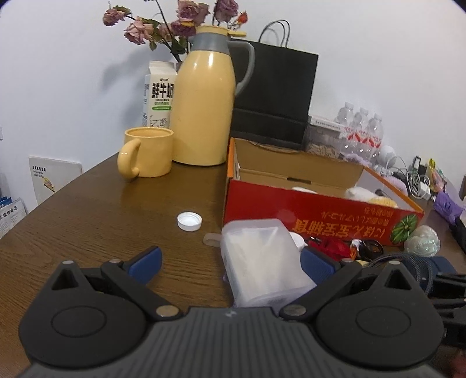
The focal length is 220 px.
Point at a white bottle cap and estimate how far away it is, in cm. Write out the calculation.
Position in the image: (190, 221)
Edge pixels: (177, 221), (201, 221)
Apparent size = 201 − 177 = 24 px
True size ≈ 3.0 cm
Depth = focal length × true size ÷ apparent size = 220 × 3.0 ÷ 24 = 27.5 cm
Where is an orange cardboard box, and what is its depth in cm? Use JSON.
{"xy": [262, 175], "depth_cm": 46.9}
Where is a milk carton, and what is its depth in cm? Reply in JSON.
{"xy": [159, 82], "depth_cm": 47.4}
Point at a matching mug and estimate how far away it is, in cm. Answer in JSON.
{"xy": [144, 155], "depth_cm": 35.7}
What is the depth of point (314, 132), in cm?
55.0
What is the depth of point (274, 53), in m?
0.490
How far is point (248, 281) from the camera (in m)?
0.154
